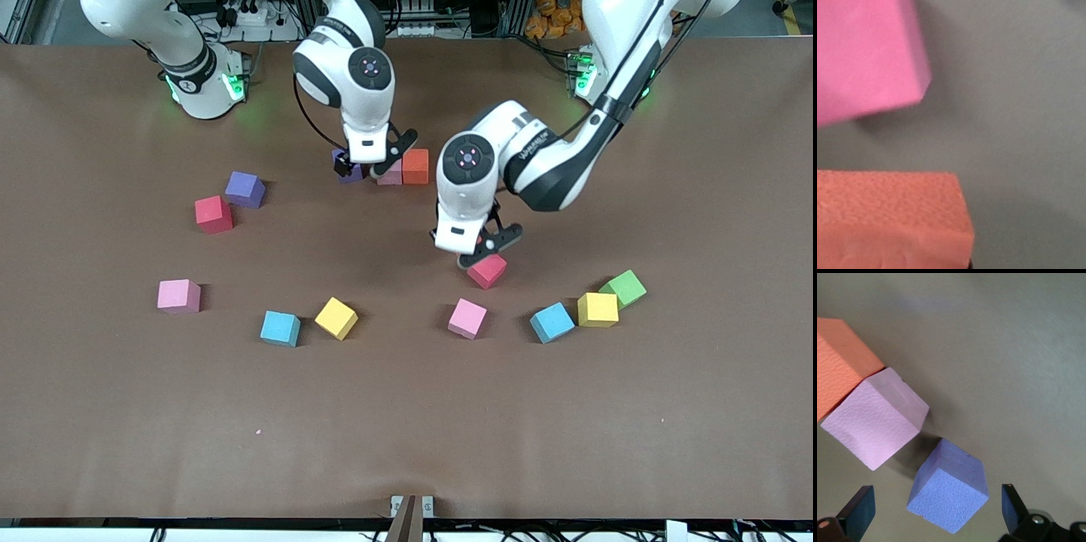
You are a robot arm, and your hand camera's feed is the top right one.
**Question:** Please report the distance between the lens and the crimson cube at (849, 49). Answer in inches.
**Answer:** around 8.3 in

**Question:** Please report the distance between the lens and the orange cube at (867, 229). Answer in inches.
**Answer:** around 5.0 in

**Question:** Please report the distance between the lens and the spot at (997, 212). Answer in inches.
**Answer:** around 11.5 in

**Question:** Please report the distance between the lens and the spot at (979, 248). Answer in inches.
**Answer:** around 11.8 in

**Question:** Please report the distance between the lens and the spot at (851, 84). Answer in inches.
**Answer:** around 8.4 in

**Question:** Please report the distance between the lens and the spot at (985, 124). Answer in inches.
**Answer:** around 10.9 in

